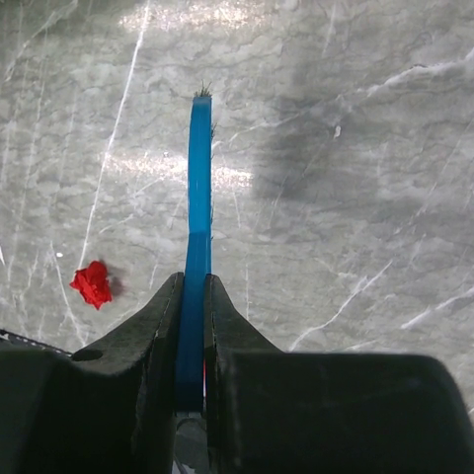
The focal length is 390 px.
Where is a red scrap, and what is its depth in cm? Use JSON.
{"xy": [90, 281], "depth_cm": 36.5}
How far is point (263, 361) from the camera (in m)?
0.032
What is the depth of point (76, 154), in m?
0.339
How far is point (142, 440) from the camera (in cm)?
6.1
